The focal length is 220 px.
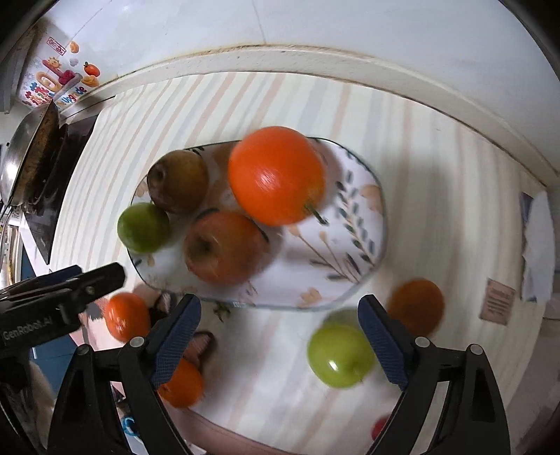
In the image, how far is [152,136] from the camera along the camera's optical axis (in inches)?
10.36

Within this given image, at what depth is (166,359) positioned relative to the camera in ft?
0.226

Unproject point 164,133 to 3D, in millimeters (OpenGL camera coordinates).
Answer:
(-167, 153, -258)

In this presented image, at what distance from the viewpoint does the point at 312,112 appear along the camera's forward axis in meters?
0.221

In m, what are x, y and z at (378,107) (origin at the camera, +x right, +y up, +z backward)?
(0.122, 0.158, -0.208)

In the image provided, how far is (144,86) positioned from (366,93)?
421 millimetres

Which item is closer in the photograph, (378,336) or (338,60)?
(378,336)

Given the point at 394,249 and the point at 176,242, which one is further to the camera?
the point at 176,242

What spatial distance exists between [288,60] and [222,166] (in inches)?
7.00

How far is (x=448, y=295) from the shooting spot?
6.46 inches

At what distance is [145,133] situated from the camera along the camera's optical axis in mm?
268

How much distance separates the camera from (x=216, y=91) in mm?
254

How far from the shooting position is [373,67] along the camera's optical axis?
0.601ft

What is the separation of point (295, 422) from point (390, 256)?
7.93 inches

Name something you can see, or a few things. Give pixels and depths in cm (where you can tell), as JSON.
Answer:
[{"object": "large orange", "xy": [277, 175], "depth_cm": 13.3}, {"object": "green apple", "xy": [144, 228], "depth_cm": 17.5}, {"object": "pan", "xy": [32, 158]}, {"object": "duller orange", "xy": [417, 306], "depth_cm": 13.1}, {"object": "red-brown apple", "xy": [224, 247], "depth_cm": 14.4}, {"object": "floral plate", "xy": [361, 210], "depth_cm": 17.9}]

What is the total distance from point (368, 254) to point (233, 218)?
11.0 centimetres

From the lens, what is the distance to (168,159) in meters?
0.167
